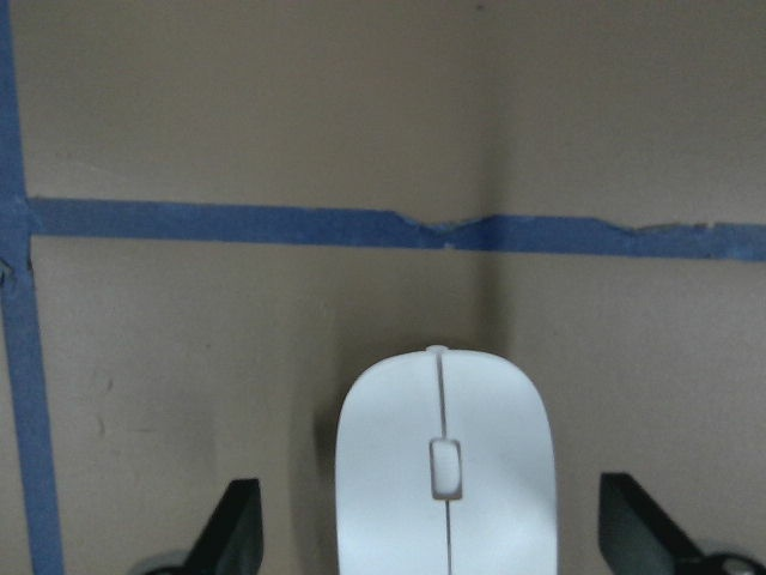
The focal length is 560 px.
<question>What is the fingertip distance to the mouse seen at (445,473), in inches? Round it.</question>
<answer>About 1 in straight-line.</answer>
